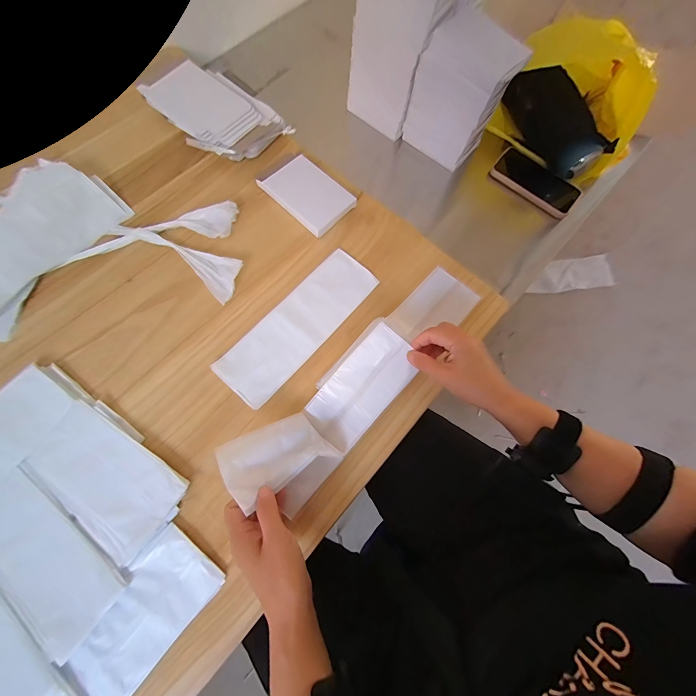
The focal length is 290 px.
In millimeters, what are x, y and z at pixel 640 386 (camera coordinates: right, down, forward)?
(1101, 146, 1105)

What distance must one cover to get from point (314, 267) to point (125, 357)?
0.943 feet

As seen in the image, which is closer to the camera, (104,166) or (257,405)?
(257,405)

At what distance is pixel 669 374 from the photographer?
107.6 centimetres

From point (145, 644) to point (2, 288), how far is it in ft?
1.566

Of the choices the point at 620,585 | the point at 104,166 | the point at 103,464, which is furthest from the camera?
the point at 104,166

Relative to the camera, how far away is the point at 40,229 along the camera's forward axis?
1.361 feet

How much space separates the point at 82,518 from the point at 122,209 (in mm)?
425

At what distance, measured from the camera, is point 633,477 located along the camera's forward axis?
0.817 feet

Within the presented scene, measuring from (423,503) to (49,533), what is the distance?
0.437 metres

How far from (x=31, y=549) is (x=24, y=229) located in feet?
1.341

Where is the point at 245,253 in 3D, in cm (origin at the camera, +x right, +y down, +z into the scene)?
(-15.4, -14.2, 44.1)

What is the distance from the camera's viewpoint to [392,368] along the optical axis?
0.362m

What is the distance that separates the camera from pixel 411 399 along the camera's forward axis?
0.386 m

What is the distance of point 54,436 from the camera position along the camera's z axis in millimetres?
356

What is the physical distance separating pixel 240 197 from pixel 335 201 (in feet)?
0.519

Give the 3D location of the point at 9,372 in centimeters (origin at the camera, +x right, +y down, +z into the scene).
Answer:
(-43.3, 3.1, 37.5)

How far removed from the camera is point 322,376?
1.301 ft

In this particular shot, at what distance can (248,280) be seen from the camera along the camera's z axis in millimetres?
431

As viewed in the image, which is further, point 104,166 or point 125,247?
point 104,166

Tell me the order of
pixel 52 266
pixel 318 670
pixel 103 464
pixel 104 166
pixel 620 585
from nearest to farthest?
pixel 318 670
pixel 620 585
pixel 103 464
pixel 52 266
pixel 104 166

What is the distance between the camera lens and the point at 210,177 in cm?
49.0

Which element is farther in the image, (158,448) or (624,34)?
(624,34)
